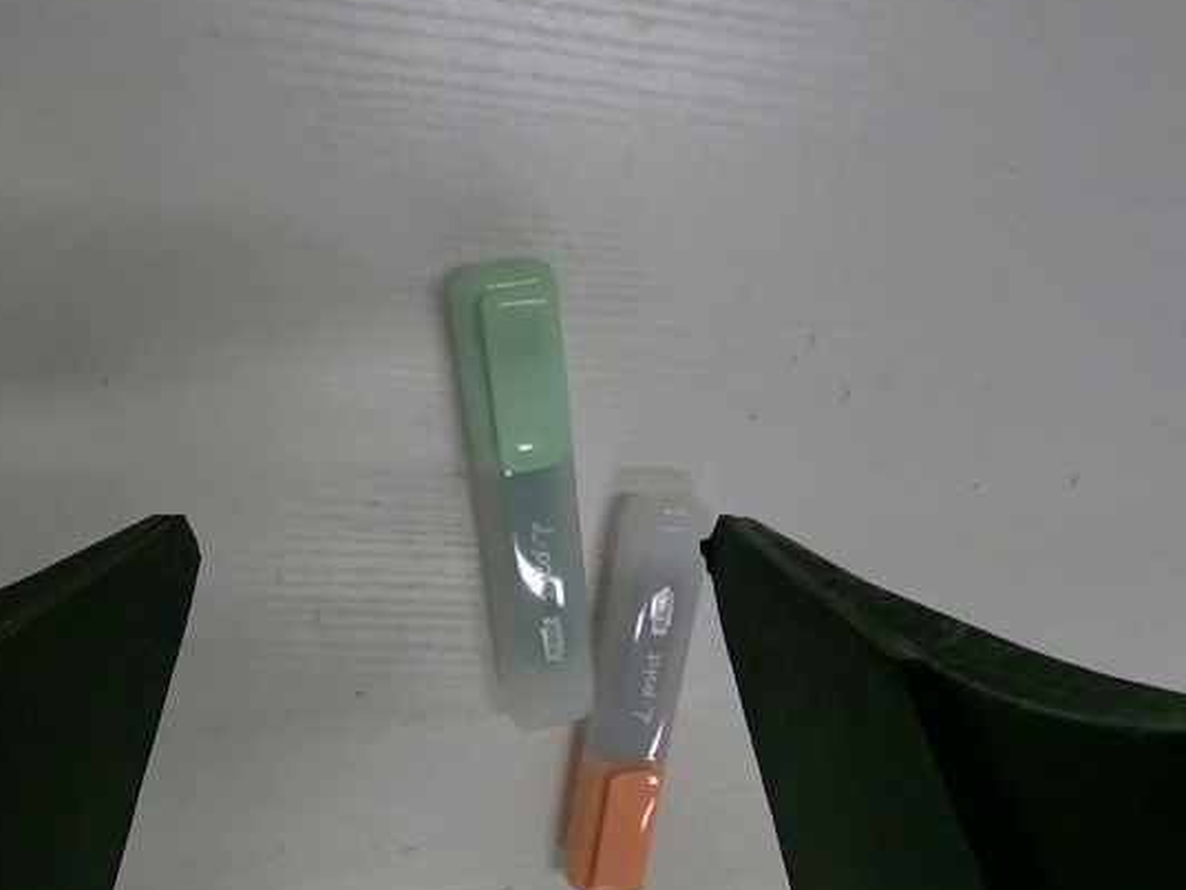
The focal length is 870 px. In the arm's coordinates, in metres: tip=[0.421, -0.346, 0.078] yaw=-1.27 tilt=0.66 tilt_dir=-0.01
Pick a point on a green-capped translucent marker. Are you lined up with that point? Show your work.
Green-capped translucent marker: pixel (522, 495)
Spot straight below the gripper: (405, 447)
Offset right in the picture ~ 0.024 m
Offset up in the picture ~ -0.010 m
Picture right, in the arm's axes = (cos(yaw), sin(yaw)) = (cos(-1.27), sin(-1.27)) = (0.296, -0.955)
Picture up, in the arm's axes = (-sin(yaw), cos(yaw)) = (0.955, 0.296)
Move = offset right * picture right + offset up * picture up = 0.024 * (0.296, -0.955) + (-0.010) * (0.955, 0.296) = (-0.002, -0.026) m
New position = tip + move = (0.421, -0.346) + (-0.002, -0.026) = (0.419, -0.372) m
Distance to move = sqrt((-0.002)**2 + (-0.026)**2) = 0.026 m
Lined up (within 0.02 m)? 0.026 >= 0.02, so no
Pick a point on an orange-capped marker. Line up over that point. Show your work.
Orange-capped marker: pixel (632, 721)
Spot straight below the gripper: (405, 447)
Offset right in the picture ~ 0.056 m
Offset up in the picture ~ -0.076 m
Picture right, in the arm's axes = (cos(yaw), sin(yaw)) = (cos(-1.27), sin(-1.27)) = (0.296, -0.955)
Picture up, in the arm's axes = (-sin(yaw), cos(yaw)) = (0.955, 0.296)
Move = offset right * picture right + offset up * picture up = 0.056 * (0.296, -0.955) + (-0.076) * (0.955, 0.296) = (-0.056, -0.076) m
New position = tip + move = (0.421, -0.346) + (-0.056, -0.076) = (0.365, -0.422) m
Distance to move = sqrt((-0.056)**2 + (-0.076)**2) = 0.094 m
Lined up to begin with (within 0.02 m)? 0.094 >= 0.02, so no
